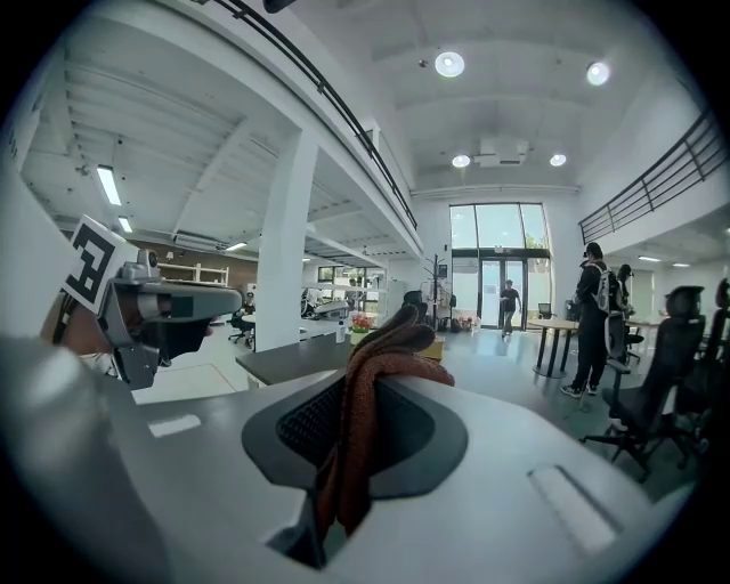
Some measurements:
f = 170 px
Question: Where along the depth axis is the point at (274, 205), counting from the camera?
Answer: 1.07 meters

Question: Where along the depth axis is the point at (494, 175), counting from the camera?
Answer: 3.97 meters

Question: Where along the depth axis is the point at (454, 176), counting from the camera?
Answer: 4.67 meters

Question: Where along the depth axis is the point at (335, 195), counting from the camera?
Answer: 2.59 meters

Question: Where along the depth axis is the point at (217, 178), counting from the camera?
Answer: 1.95 meters

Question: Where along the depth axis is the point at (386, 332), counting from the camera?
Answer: 0.11 meters

